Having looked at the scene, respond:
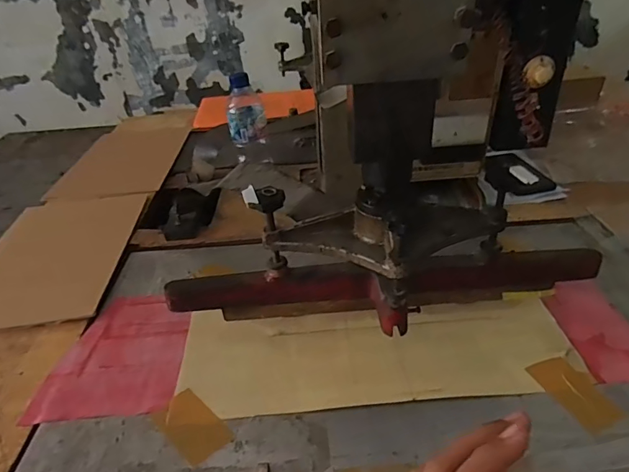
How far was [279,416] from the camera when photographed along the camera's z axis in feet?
1.50

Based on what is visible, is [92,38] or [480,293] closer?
[480,293]

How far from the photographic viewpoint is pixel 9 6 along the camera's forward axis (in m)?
1.64

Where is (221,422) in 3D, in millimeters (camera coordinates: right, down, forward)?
(-95, 191, 454)

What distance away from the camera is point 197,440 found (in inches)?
17.26

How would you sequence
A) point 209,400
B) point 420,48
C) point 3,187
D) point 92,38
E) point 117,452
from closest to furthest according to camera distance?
point 420,48
point 117,452
point 209,400
point 3,187
point 92,38

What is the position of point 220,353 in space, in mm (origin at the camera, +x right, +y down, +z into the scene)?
(-113, 140, 529)

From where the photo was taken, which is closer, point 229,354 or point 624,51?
point 229,354

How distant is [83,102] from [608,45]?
2096mm

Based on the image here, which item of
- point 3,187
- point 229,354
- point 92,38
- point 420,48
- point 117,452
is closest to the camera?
point 420,48

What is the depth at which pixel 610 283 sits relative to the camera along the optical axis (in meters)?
0.60

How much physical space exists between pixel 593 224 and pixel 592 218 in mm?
17

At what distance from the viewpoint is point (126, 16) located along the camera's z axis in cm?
165.5

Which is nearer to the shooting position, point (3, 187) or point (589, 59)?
point (3, 187)

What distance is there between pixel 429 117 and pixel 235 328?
345 millimetres

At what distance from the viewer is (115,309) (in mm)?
610

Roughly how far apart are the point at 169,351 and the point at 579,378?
0.46 m

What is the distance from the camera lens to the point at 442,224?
0.45m

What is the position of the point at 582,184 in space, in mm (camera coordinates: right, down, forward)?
(485, -93, 805)

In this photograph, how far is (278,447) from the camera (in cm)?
42.7

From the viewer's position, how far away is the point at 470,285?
520 mm

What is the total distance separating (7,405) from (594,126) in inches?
47.84

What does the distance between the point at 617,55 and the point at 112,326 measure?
6.670 ft
